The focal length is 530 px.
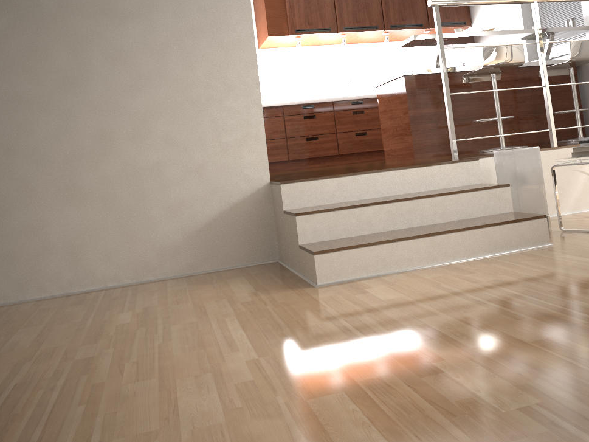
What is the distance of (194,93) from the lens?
2.91 m

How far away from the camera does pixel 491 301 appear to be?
1.89 m

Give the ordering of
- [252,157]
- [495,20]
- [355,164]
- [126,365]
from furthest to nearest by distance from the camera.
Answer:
[495,20]
[355,164]
[252,157]
[126,365]

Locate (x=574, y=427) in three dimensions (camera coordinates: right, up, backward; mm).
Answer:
(520, -376, -1065)

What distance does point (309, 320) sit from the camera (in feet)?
6.28

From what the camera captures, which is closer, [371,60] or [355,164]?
[355,164]

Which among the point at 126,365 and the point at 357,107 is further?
the point at 357,107

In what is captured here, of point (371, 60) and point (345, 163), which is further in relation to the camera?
point (371, 60)

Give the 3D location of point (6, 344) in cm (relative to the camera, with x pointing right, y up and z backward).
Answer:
(-106, -44, -206)

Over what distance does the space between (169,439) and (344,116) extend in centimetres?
538

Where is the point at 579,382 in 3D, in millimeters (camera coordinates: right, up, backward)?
(623, -346, -1237)

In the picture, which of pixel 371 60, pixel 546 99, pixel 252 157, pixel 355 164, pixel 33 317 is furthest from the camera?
pixel 371 60

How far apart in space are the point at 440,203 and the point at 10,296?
2233 millimetres

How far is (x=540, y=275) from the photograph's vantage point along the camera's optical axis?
2148mm

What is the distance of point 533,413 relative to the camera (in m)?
1.13

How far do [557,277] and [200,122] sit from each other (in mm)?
1902

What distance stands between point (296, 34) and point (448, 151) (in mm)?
2430

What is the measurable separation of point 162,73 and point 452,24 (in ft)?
16.1

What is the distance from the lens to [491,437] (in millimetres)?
1065

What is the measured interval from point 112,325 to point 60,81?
1374mm

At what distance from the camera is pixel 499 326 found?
163 cm

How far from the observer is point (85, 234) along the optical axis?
9.30ft

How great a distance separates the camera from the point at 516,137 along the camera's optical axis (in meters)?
4.91
